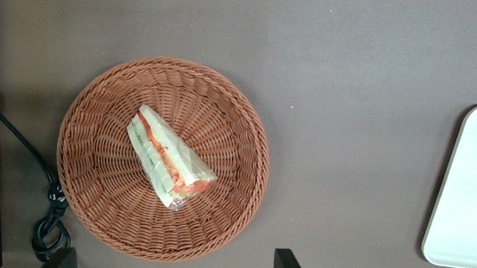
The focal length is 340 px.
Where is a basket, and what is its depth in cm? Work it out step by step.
Pixel: (111, 197)
Opposite edges: (58, 158), (268, 158)
Apparent size = 268 − 58 = 210 px
Physical size ≈ 29.1 cm
Distance from the camera = focal length × physical size / apparent size = 340 × 29.1 / 210 = 47.1 cm
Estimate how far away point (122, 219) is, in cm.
51.6
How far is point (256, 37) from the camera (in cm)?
47.0
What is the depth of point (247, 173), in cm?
48.4
